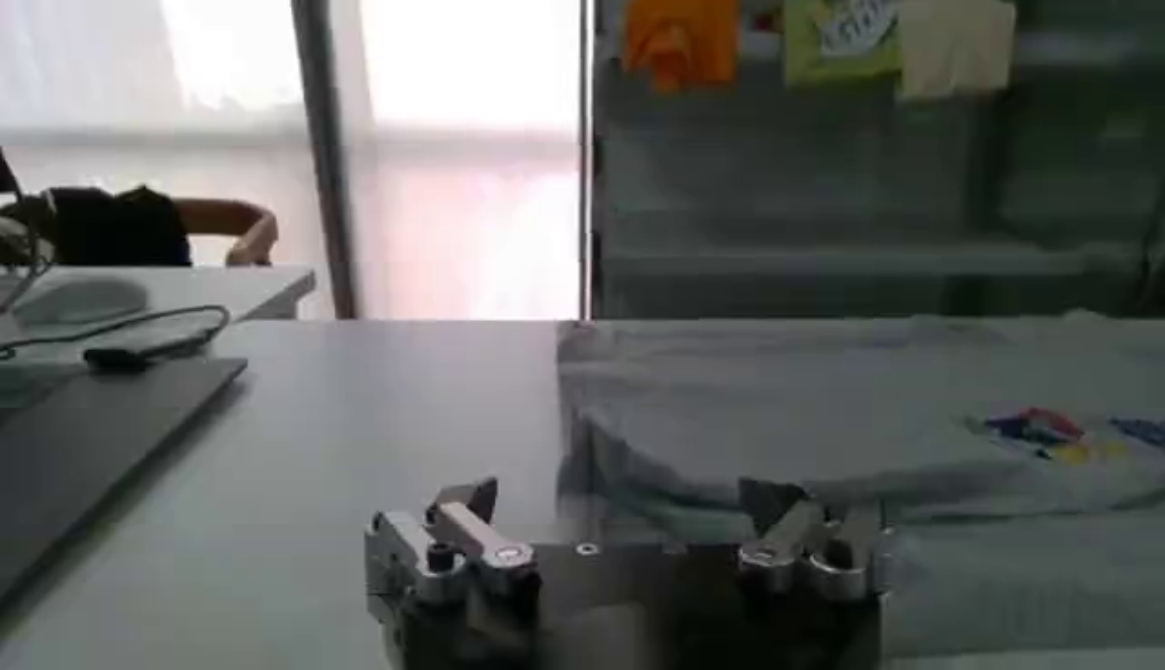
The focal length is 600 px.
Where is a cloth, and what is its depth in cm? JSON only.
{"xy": [681, 31], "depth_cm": 95.2}
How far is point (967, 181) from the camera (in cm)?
140.7
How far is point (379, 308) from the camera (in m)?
1.75
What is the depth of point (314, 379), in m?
0.43
